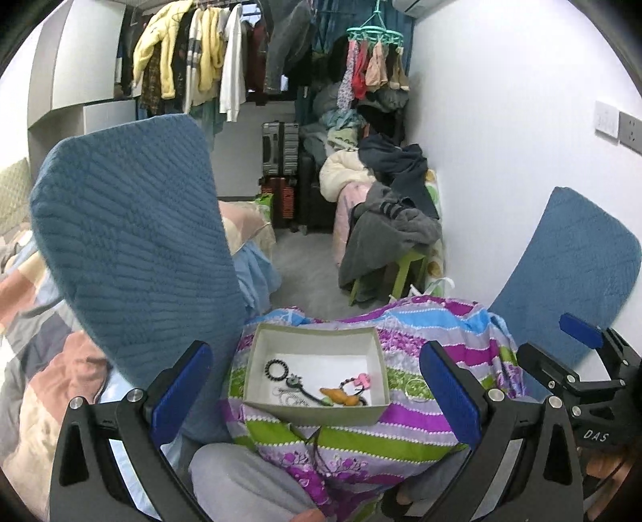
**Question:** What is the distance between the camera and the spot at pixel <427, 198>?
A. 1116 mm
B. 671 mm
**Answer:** A

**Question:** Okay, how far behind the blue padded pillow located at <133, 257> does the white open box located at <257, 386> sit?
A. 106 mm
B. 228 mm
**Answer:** B

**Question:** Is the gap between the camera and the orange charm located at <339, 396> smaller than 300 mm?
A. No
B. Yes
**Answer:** A

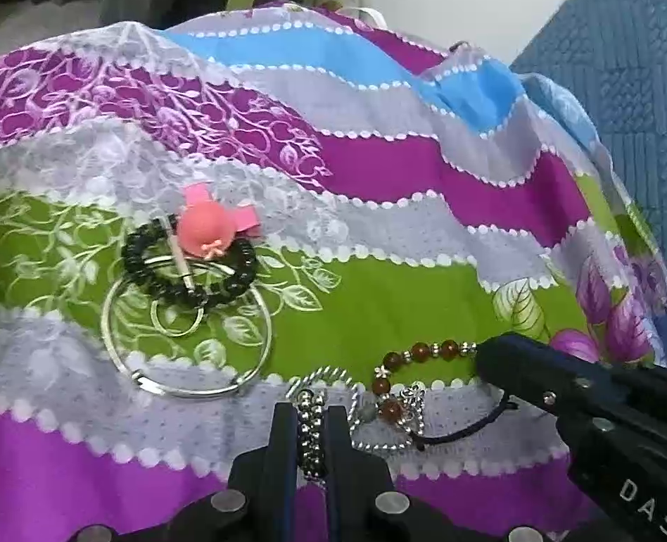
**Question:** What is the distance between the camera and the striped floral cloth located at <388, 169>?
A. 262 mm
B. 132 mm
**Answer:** A

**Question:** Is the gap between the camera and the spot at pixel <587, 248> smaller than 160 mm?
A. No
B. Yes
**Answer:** A

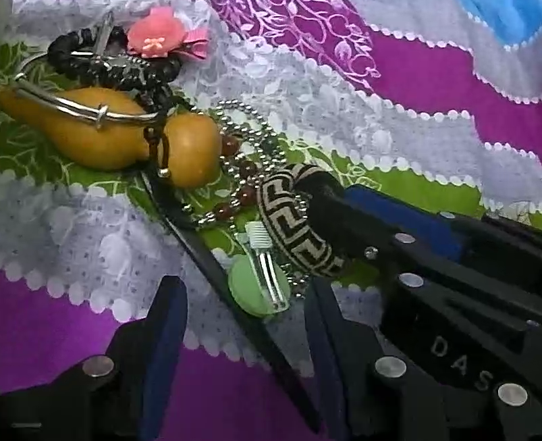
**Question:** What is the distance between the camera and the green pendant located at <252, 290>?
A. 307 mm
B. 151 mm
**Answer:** B

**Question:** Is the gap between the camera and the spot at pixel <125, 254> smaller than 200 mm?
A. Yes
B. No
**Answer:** A

